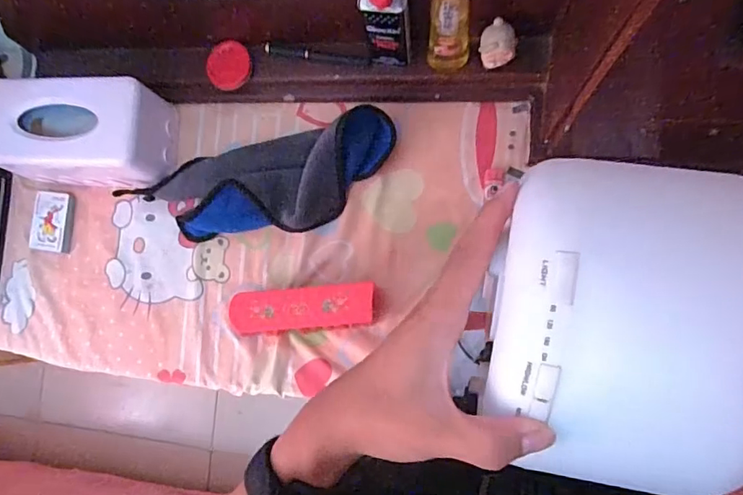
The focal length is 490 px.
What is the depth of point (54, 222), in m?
0.734
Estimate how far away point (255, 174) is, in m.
0.637
